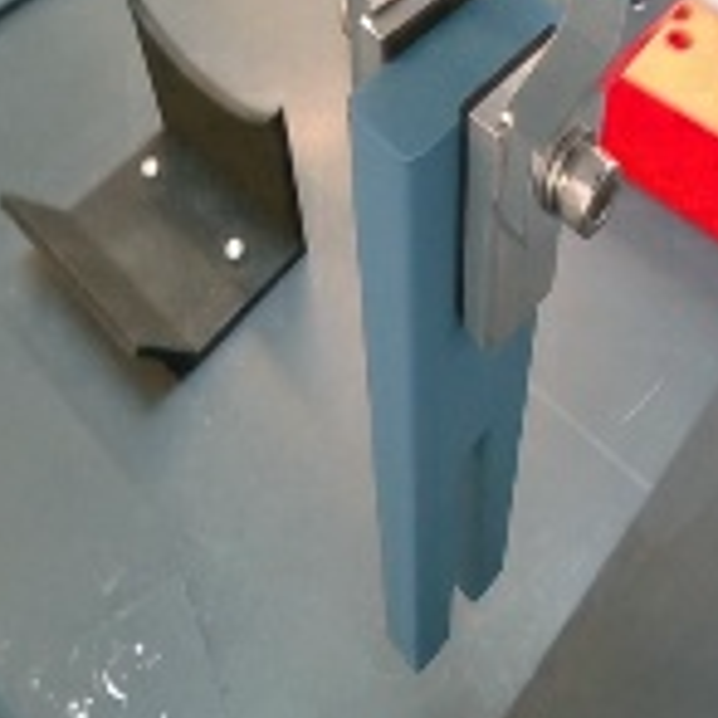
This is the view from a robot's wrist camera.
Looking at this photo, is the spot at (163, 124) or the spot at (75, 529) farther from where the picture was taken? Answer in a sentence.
Of the spot at (163, 124) and the spot at (75, 529), the one farther from the camera is the spot at (163, 124).
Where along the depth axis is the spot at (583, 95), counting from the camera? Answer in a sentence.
Looking through the camera, the spot at (583, 95) is about 10.7 cm away.
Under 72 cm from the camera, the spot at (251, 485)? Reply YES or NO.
YES
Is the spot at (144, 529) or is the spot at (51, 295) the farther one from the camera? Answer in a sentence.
Between the spot at (51, 295) and the spot at (144, 529), the one that lies farther from the camera is the spot at (51, 295).
